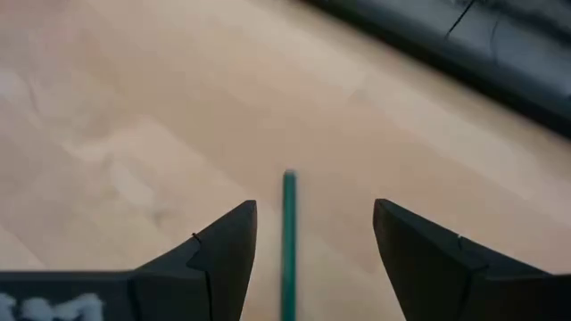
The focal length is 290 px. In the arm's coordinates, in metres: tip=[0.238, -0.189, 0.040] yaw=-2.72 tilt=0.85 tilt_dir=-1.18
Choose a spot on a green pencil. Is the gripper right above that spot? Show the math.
Green pencil: at (288, 227)
Spot straight below the gripper: (302, 241)
Offset right in the picture ≈ -0.008 m
Offset up in the picture ≈ 0.007 m
Picture right, in the arm's axes = (cos(yaw), sin(yaw)) = (cos(-2.72), sin(-2.72)) = (-0.912, -0.409)
Picture up, in the arm's axes = (-sin(yaw), cos(yaw)) = (0.409, -0.912)
Move = offset right · picture right + offset up · picture up = -0.008 · (-0.912, -0.409) + 0.007 · (0.409, -0.912) = (0.010, -0.003) m
New position = tip + move = (0.238, -0.189) + (0.010, -0.003) = (0.248, -0.192) m
Distance to move = √(0.010² + (-0.003)²) = 0.010 m
Lined up (within 0.02 m)? 0.010 < 0.02, so yes
